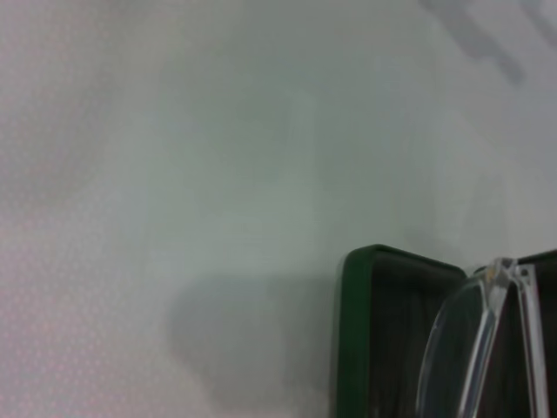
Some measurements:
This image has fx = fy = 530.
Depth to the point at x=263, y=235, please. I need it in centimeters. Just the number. 22.5
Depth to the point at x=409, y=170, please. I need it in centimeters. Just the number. 26.8
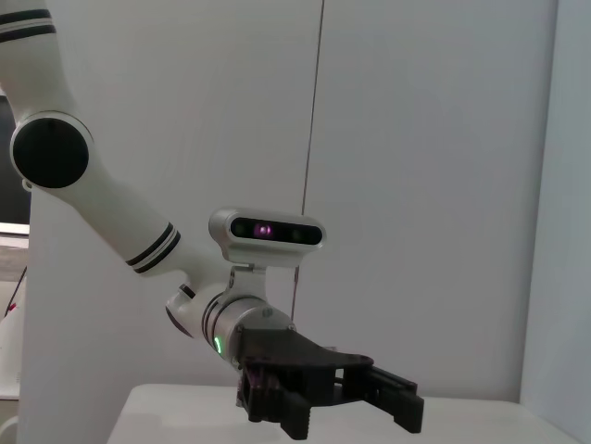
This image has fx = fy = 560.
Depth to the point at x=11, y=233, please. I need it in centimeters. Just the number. 498.1
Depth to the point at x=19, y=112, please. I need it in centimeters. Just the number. 43.6
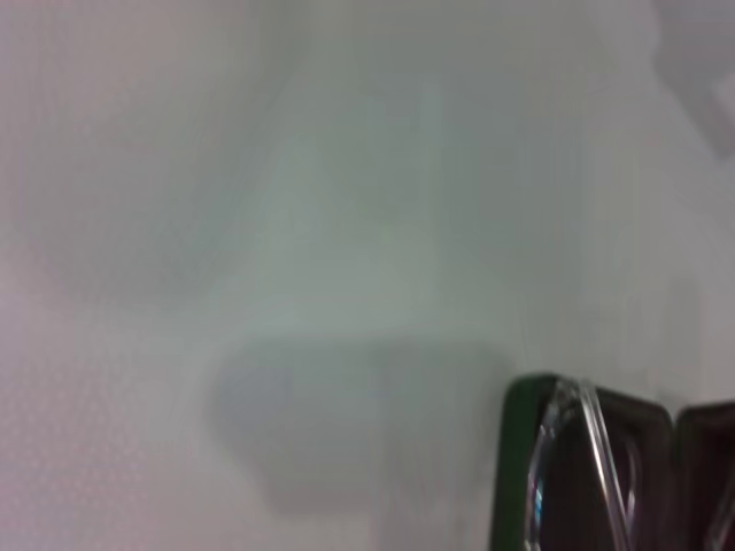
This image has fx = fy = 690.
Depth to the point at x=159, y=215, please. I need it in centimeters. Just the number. 20.6
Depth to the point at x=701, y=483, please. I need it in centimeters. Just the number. 24.1
